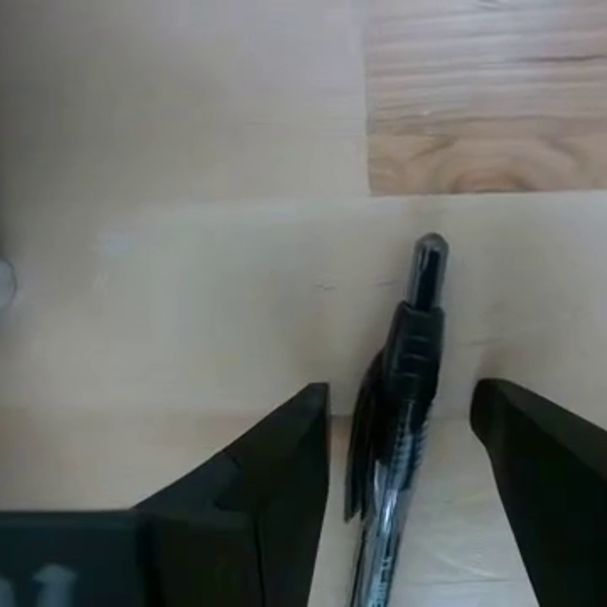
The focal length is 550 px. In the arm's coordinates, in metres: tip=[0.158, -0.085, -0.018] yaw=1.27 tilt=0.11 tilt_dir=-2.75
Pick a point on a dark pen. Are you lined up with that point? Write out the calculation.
Dark pen: pixel (392, 440)
Going straight down, the gripper lands at: (407, 404)
Offset right in the picture ≈ -0.002 m
Offset up in the picture ≈ -0.004 m
Picture right, in the arm's axes = (cos(yaw), sin(yaw)) = (cos(1.27), sin(1.27)) = (0.296, 0.955)
Picture up, in the arm's axes = (-sin(yaw), cos(yaw)) = (-0.955, 0.296)
Move = offset right × picture right + offset up × picture up = -0.002 × (0.296, 0.955) + (-0.004) × (-0.955, 0.296) = (0.003, -0.003) m
Target = tip + move = (0.158, -0.085) + (0.003, -0.003) = (0.161, -0.088) m
Length of the move = √(0.003² + (-0.003)²) = 0.004 m
Lined up (within 0.02 m)? 0.004 < 0.02, so yes
